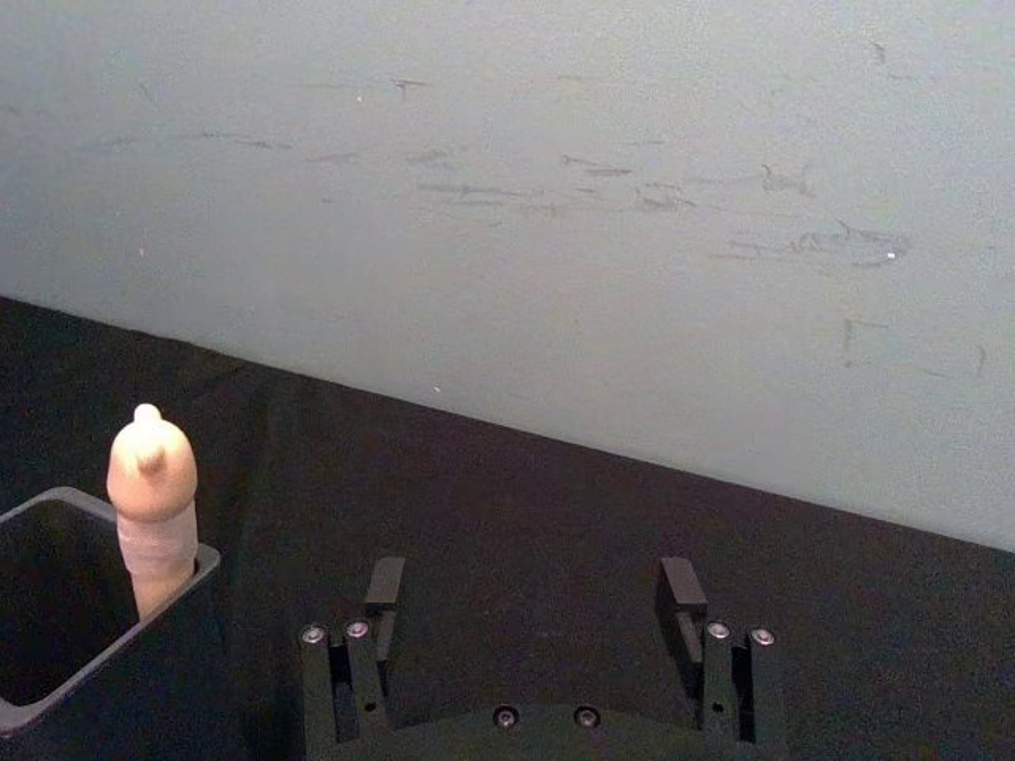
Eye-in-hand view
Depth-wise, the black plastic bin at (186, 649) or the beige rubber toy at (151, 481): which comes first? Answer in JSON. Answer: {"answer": "beige rubber toy"}
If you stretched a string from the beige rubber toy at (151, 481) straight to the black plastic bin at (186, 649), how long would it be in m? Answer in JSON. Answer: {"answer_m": 0.048}
